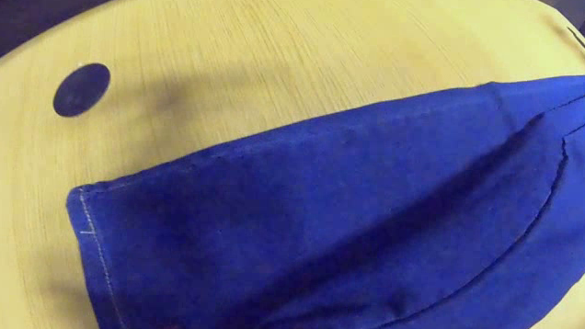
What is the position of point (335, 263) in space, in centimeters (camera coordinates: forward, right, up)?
(13.3, 2.2, -5.3)

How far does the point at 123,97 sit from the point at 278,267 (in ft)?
0.53

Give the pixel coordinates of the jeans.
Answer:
[377, 229]

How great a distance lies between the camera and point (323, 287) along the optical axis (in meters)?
0.13

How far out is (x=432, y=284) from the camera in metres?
0.13

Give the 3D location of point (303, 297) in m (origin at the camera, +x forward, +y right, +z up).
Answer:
(0.125, 0.007, -0.069)

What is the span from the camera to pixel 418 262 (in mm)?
132

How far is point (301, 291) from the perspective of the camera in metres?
0.13

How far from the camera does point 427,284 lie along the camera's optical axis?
0.13 meters

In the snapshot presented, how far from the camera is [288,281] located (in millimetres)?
128

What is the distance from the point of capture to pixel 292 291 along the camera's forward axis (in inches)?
4.95

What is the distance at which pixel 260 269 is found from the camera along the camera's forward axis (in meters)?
0.13

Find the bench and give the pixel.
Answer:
[239,45]
